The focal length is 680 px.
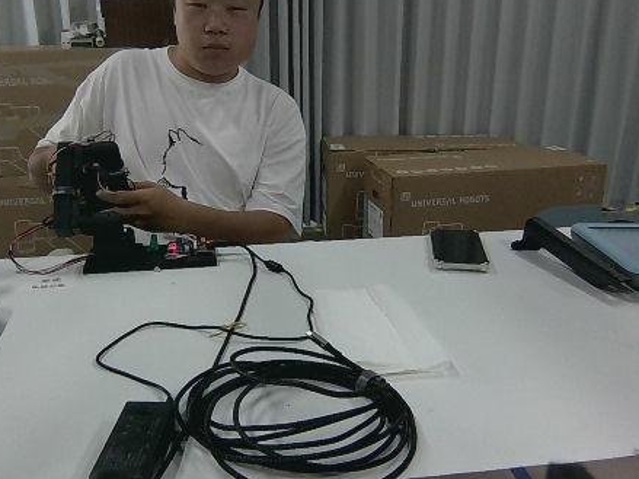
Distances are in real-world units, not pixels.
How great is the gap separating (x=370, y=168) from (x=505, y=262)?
1884 millimetres

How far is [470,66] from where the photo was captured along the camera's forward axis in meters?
3.358

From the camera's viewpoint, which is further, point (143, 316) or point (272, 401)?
point (143, 316)

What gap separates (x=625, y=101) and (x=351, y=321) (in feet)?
10.633

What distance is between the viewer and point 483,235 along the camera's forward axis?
45.30 inches

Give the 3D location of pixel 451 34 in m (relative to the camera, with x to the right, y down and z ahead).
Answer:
(0.637, -0.991, 3.300)

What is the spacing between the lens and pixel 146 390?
0.686 meters

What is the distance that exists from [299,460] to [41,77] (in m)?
2.387

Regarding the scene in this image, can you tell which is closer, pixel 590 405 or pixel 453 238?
pixel 590 405

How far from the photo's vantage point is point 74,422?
2.072 ft

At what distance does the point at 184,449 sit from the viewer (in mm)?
589

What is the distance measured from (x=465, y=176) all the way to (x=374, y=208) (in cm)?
39.4

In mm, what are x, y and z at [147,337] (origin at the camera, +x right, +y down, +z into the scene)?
(-204, 116, 796)

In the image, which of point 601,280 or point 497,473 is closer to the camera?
point 497,473

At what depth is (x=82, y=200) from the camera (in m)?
1.022

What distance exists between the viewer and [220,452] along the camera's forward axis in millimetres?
578

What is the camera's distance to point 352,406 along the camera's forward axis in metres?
0.655

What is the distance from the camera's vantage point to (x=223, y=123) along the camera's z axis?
1387 mm

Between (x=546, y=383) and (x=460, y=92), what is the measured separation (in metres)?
2.865

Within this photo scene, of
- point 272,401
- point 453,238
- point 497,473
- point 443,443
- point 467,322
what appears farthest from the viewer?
point 453,238

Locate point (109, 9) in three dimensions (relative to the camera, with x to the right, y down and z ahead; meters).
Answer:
(-0.805, -0.884, 2.561)

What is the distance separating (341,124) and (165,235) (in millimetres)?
2335

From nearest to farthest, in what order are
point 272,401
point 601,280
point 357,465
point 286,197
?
point 357,465, point 272,401, point 601,280, point 286,197
